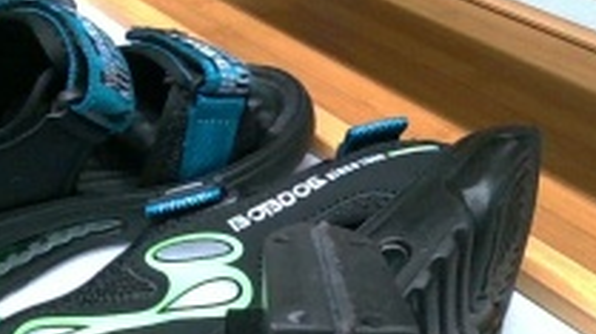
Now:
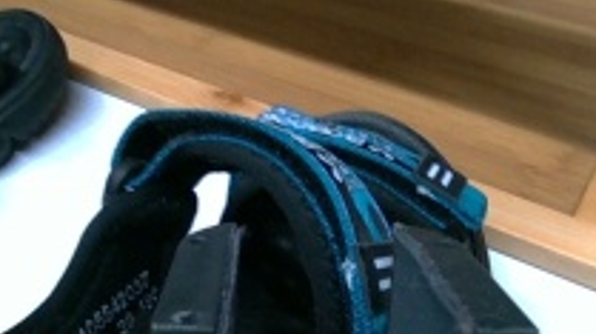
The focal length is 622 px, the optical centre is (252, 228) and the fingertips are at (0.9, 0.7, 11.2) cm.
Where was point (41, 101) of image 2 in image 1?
[281, 168]
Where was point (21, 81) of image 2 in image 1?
[269, 144]
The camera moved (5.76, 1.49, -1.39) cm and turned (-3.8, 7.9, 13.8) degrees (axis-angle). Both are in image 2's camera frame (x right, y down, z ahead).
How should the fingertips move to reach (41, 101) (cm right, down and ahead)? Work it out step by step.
Same point in image 1: (281, 168)
Lens distortion: small
Without the rotation = (281, 168) rotated by (3.8, -7.9, -13.8) degrees = (175, 131)
Disparity in x = 175 − 41 = 134 px
Pixels from centre = 175 − 252 = -77 px
Depth = (focal length × move right − pixels from centre × move ahead) ÷ disparity = (622 × 5.76 − (-77) × (-1.39)) ÷ 134 = (3582.72 − 107.03) ÷ 134 = 3475.69 ÷ 134 = 25.9 cm
Right of the camera = (x − centre x) × depth ÷ focal length = (41 − 252) × 25.9 ÷ 622 = -8.8 cm
Down from the camera = (y − centre y) × depth ÷ focal length = (101 − 228) × 25.9 ÷ 622 = -5.3 cm
From the fingertips = (right, down, depth) − fingertips = (-8.8, -5.3, 25.9) − (0.9, 0.7, 11.2) = (-9.7, -6.0, 14.7) cm
Between the fingers? no
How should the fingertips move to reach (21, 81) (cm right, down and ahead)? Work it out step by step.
Same point in image 1: (269, 144)
Lens distortion: small
Without the rotation = (269, 144) rotated by (3.8, -7.9, -13.8) degrees = (157, 110)
Disparity in x = 157 − 21 = 136 px
Pixels from centre = 157 − 252 = -95 px
Depth = (focal length × move right − pixels from centre × move ahead) ÷ disparity = (622 × 5.76 − (-95) × (-1.39)) ÷ 136 = (3582.72 − 132.05) ÷ 136 = 3450.67 ÷ 136 = 25.4 cm
Right of the camera = (x − centre x) × depth ÷ focal length = (21 − 252) × 25.4 ÷ 622 = -9.4 cm
Down from the camera = (y − centre y) × depth ÷ focal length = (81 − 228) × 25.4 ÷ 622 = -6.0 cm
From the fingertips = (right, down, depth) − fingertips = (-9.4, -6.0, 25.4) − (0.9, 0.7, 11.2) = (-10.3, -6.7, 14.2) cm
Between the fingers? no
